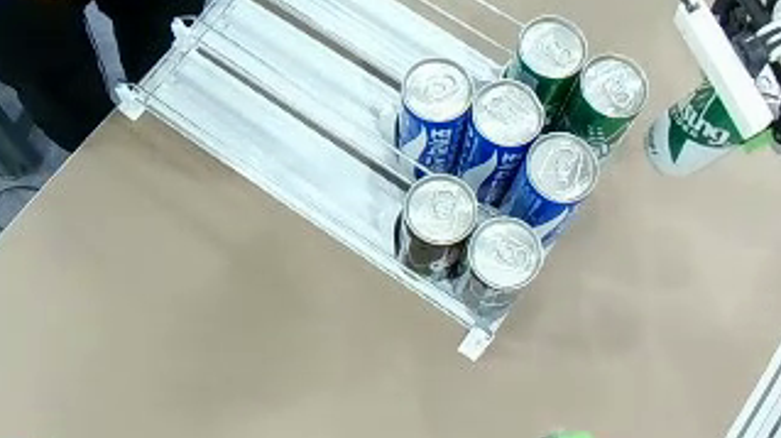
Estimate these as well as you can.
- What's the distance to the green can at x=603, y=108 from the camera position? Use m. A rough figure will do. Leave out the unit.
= 0.60
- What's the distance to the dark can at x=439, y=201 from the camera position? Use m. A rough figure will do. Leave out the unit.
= 0.60
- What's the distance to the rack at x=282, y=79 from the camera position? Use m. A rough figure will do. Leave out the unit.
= 0.77
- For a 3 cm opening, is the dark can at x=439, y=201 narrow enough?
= no
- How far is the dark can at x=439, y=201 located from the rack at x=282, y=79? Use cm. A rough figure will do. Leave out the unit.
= 23
